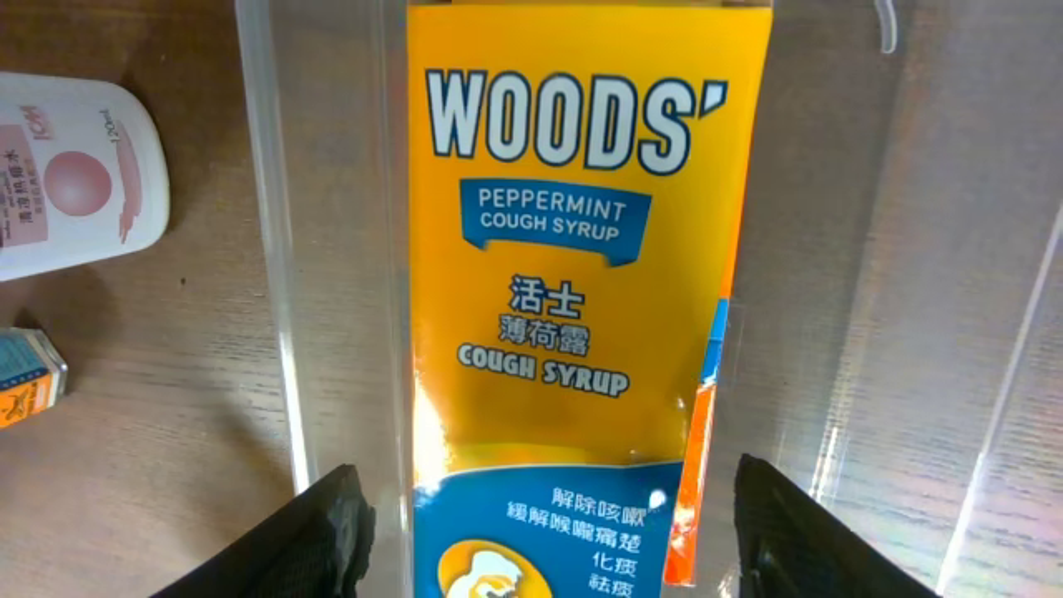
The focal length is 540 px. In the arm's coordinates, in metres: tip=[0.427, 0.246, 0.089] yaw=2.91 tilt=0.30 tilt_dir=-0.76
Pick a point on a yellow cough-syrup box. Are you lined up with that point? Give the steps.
Yellow cough-syrup box: pixel (585, 102)
Where the gripper would land: (538, 466)
Error right in the picture ≈ 0.007 m
Error up in the picture ≈ 0.065 m
Picture right, in the arm's axes = (cos(yaw), sin(yaw)) = (cos(2.91), sin(2.91)) = (-0.973, 0.230)
Picture up, in the arm's axes = (-sin(yaw), cos(yaw)) = (-0.230, -0.973)
Move = error right * picture right + error up * picture up = 0.007 * (-0.973, 0.230) + 0.065 * (-0.230, -0.973) = (-0.022, -0.062) m
Target = tip + move = (0.427, 0.246) + (-0.022, -0.062) = (0.405, 0.184) m
Distance to move = sqrt((-0.022)^2 + (-0.062)^2) = 0.066 m
Lined up (within 0.02 m)? 0.066 >= 0.02, so no
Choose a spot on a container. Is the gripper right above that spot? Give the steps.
Container: pixel (891, 372)
Where the gripper would land: (538, 466)
Error right in the picture ≈ 0.090 m
Error up in the picture ≈ -0.008 m, after correcting for the viewing angle (in raw pixels, the point is above the landing spot)
Picture right, in the arm's axes = (cos(yaw), sin(yaw)) = (cos(2.91), sin(2.91)) = (-0.973, 0.230)
Picture up, in the arm's axes = (-sin(yaw), cos(yaw)) = (-0.230, -0.973)
Move = error right * picture right + error up * picture up = 0.090 * (-0.973, 0.230) + (-0.008) * (-0.230, -0.973) = (-0.086, 0.028) m
Target = tip + move = (0.427, 0.246) + (-0.086, 0.028) = (0.341, 0.274) m
Distance to move = sqrt((-0.086)^2 + 0.028^2) = 0.090 m
Lined up (within 0.02 m)? 0.090 >= 0.02, so no
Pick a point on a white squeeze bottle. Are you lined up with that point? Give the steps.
White squeeze bottle: pixel (83, 165)
Where the gripper would land: (538, 466)
Error right in the picture ≈ -0.173 m
Error up in the picture ≈ 0.053 m
Picture right, in the arm's axes = (cos(yaw), sin(yaw)) = (cos(2.91), sin(2.91)) = (-0.973, 0.230)
Picture up, in the arm's axes = (-sin(yaw), cos(yaw)) = (-0.230, -0.973)
Move = error right * picture right + error up * picture up = -0.173 * (-0.973, 0.230) + 0.053 * (-0.230, -0.973) = (0.156, -0.091) m
Target = tip + move = (0.427, 0.246) + (0.156, -0.091) = (0.583, 0.155) m
Distance to move = sqrt(0.156^2 + (-0.091)^2) = 0.181 m
Lined up (within 0.02 m)? 0.181 >= 0.02, so no
